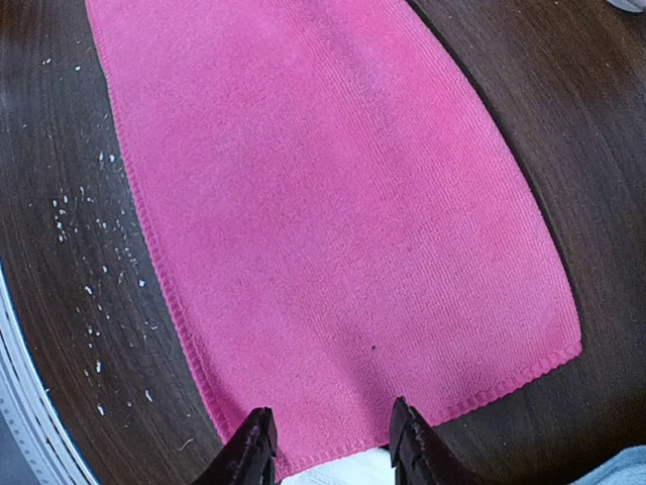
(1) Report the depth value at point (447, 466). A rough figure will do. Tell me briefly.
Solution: Looking through the camera, point (447, 466) is about 2 inches away.
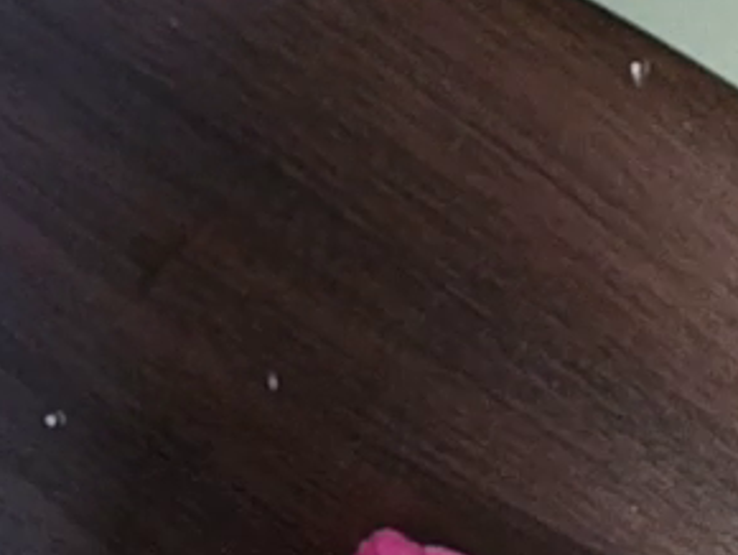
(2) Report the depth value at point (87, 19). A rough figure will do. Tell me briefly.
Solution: Looking through the camera, point (87, 19) is about 4 inches away.
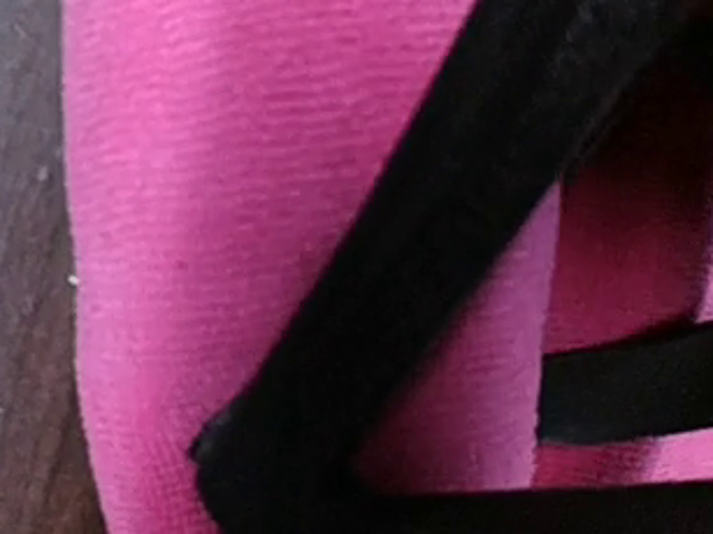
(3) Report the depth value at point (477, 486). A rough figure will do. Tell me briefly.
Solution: Looking through the camera, point (477, 486) is about 3 inches away.
